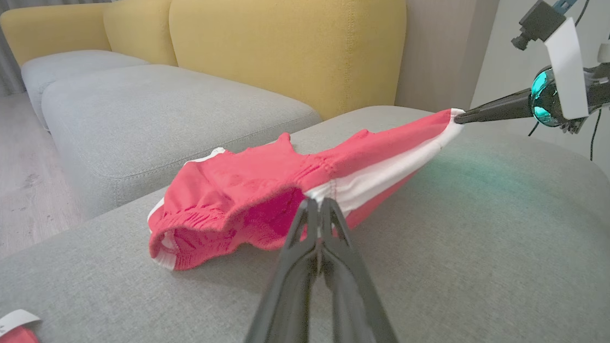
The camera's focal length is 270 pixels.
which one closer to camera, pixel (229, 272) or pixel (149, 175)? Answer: pixel (229, 272)
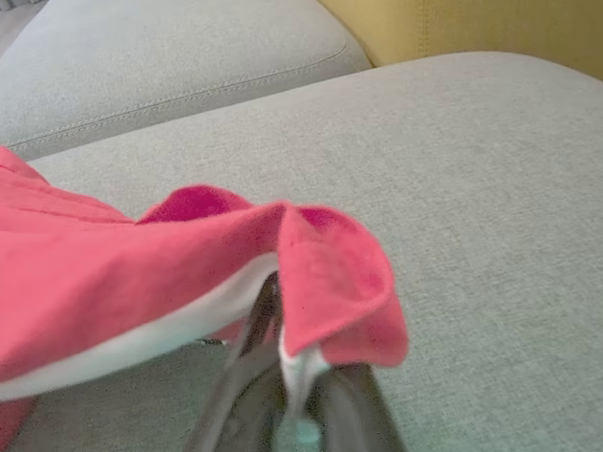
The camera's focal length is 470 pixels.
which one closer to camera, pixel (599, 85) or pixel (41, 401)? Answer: pixel (41, 401)
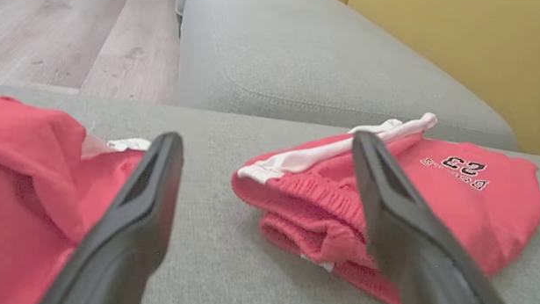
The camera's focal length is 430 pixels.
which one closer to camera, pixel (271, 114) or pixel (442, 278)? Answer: pixel (442, 278)
